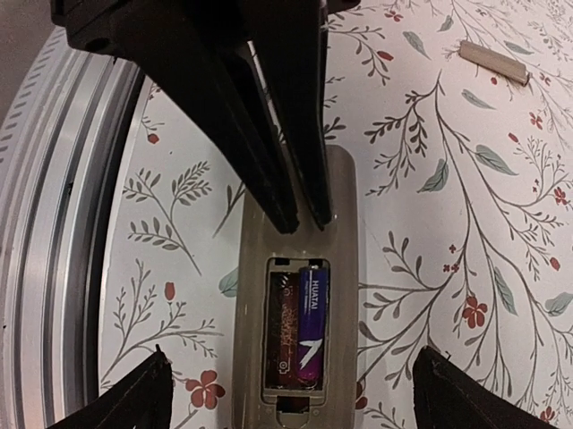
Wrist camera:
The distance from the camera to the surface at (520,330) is 118 mm.
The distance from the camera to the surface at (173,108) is 168 mm.
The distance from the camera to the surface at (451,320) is 123 mm.
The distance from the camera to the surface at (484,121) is 159 mm.
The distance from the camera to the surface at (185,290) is 133 mm.
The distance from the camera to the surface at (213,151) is 157 mm.
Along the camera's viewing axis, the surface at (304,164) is 80 mm out.
